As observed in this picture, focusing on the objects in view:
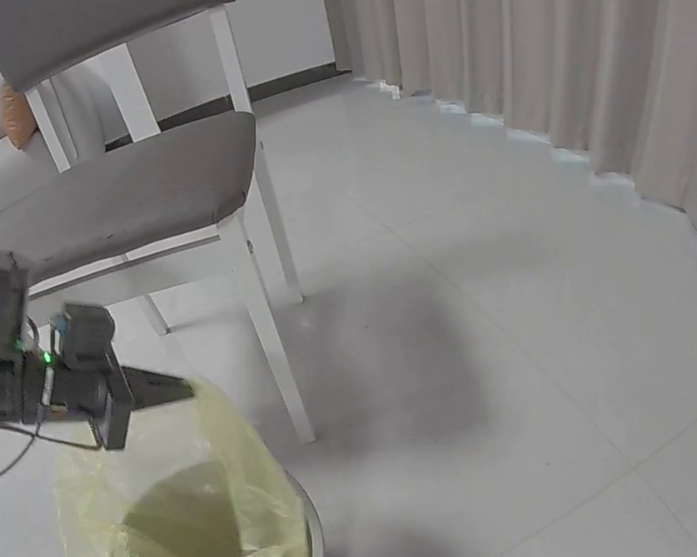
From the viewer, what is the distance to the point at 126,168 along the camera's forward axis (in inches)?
22.26

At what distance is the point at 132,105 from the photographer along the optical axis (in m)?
1.626

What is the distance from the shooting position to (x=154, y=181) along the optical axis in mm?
494

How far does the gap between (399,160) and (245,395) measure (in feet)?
3.399

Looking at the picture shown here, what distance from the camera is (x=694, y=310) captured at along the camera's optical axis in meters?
0.801

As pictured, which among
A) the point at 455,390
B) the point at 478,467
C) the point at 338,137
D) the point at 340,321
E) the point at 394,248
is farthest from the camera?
the point at 338,137

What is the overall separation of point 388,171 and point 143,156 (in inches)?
38.32

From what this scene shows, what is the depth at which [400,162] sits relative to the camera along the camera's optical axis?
150.8 cm

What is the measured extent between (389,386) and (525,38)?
1287mm

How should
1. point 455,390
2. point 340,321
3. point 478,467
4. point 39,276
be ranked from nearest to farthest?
point 39,276, point 478,467, point 455,390, point 340,321

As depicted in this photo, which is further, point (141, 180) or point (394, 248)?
point (394, 248)

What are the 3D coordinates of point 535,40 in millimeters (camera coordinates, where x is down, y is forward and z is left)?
(-800, 1345, -603)

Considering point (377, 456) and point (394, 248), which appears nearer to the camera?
point (377, 456)

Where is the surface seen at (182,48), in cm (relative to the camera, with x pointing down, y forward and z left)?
(-129.4, 223.0, 85.7)

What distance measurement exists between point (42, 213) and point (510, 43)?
4.914 feet

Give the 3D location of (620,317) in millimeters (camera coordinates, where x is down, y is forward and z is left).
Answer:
(52, 810, -553)

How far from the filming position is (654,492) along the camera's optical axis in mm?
520

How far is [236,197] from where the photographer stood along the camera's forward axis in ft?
1.405

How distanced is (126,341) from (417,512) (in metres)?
0.796

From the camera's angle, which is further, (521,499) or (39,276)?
(521,499)

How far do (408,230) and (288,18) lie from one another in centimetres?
191.0

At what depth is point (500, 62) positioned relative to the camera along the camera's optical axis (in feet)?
5.069

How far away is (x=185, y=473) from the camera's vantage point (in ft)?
1.299
